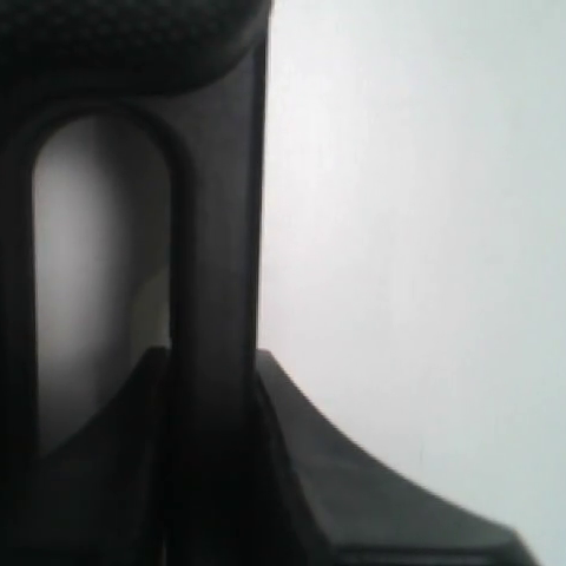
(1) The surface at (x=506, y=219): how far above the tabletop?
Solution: 0.0 cm
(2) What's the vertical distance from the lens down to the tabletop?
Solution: 13.5 cm
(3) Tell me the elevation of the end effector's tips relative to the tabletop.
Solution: 2.2 cm
